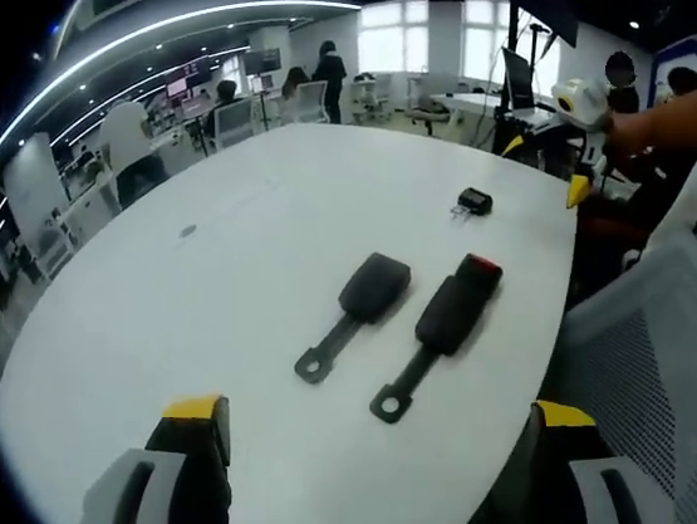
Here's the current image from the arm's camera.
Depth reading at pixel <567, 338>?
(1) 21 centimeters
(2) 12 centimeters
(1)
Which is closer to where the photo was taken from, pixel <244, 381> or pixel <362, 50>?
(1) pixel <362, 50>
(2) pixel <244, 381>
(2)
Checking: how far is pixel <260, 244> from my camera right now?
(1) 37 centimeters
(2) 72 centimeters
(1)
